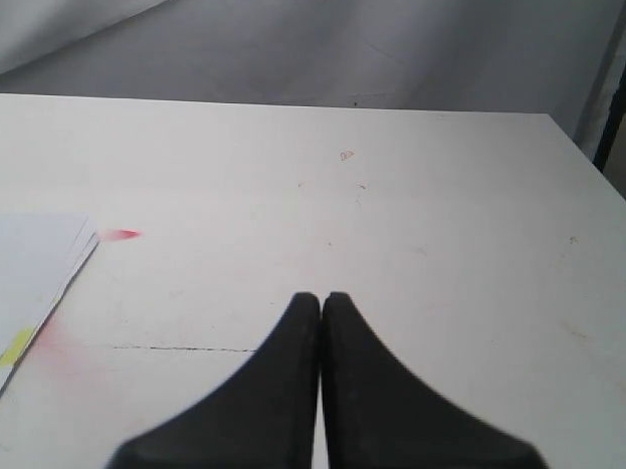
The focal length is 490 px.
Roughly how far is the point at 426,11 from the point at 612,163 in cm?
40.2

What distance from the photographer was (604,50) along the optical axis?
806 mm

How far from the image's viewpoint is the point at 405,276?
0.39m

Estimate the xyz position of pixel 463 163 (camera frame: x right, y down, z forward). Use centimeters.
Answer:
(16.4, -7.8, 53.6)

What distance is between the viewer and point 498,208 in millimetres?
470

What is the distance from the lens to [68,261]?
38.5 centimetres

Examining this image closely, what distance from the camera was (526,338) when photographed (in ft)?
1.14

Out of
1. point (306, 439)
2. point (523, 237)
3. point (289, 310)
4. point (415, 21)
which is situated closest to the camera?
point (306, 439)

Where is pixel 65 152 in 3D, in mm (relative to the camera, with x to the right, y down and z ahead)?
(-257, -86, 518)

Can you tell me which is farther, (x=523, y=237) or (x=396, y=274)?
(x=523, y=237)

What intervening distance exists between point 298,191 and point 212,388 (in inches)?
8.84

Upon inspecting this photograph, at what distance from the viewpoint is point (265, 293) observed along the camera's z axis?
36.9 cm

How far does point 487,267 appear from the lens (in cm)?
40.4

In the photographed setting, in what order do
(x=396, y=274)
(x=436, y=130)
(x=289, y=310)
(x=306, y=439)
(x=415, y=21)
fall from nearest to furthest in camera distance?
(x=306, y=439), (x=289, y=310), (x=396, y=274), (x=436, y=130), (x=415, y=21)

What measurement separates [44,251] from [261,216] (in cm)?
17.5

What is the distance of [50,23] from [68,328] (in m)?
0.69

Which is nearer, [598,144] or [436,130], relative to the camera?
[436,130]

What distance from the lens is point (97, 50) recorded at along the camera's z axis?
84.9cm

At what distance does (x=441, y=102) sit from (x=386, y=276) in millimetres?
583

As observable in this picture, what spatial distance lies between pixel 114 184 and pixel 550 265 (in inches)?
15.59

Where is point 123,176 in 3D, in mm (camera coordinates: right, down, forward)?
(-186, -57, 486)

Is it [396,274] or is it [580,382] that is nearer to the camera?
[580,382]

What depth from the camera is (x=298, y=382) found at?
3.04 inches
